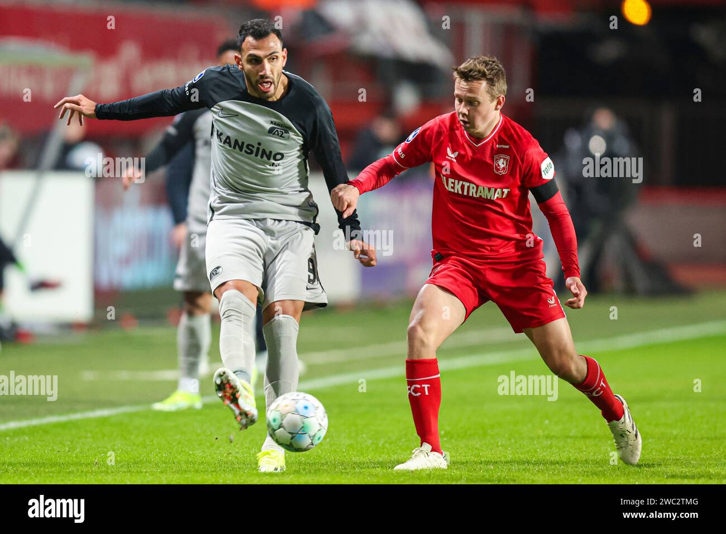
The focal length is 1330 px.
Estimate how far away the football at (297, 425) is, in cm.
630.5
